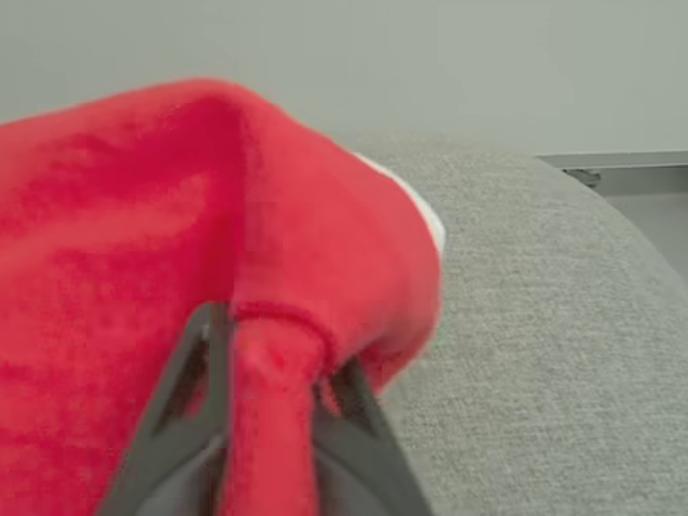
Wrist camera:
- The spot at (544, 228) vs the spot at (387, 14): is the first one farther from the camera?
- No
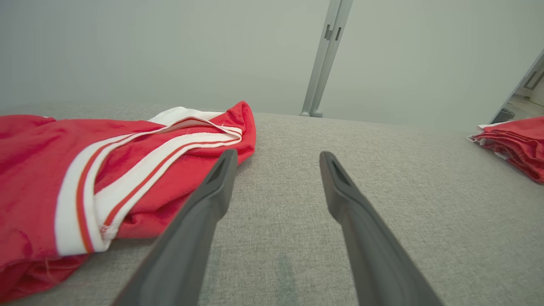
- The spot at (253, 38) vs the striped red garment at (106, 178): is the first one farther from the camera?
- Yes
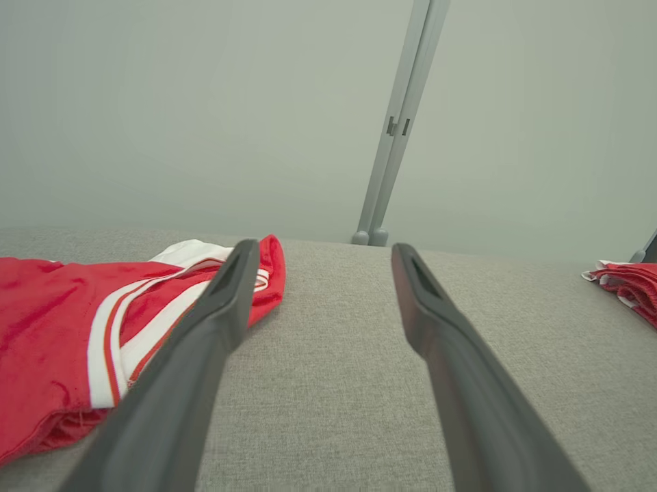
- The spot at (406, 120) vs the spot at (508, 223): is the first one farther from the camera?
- No
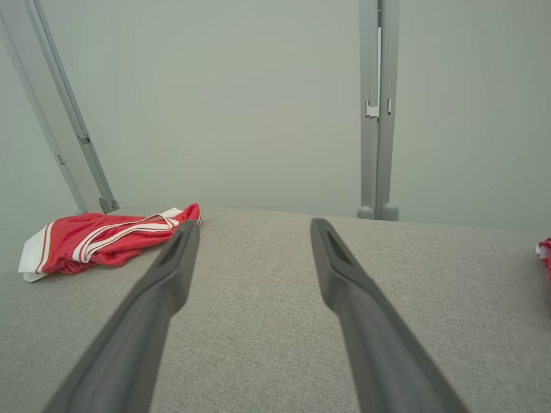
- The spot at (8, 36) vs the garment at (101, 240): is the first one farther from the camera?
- Yes
